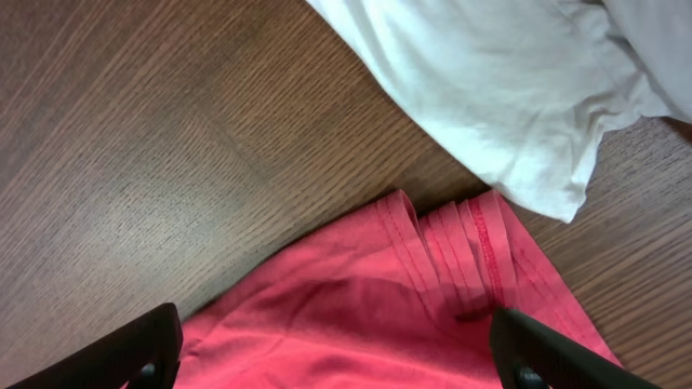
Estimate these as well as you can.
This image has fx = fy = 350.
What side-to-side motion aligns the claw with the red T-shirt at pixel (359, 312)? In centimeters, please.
0.9 cm to the right.
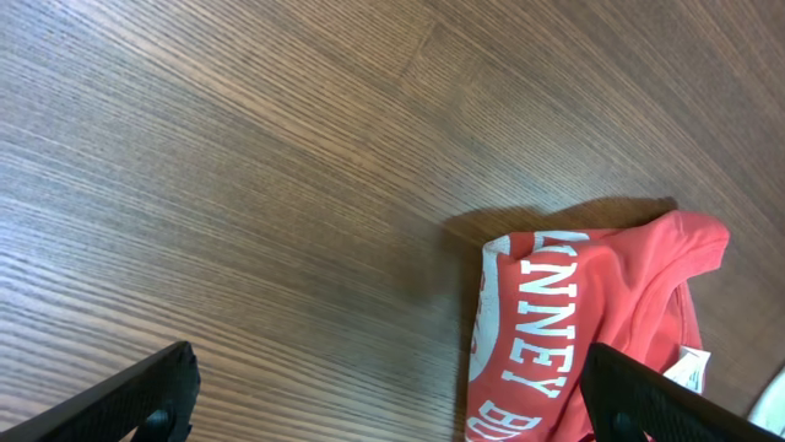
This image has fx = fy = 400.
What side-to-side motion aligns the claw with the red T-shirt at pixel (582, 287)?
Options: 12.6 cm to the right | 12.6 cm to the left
12.6 cm to the right
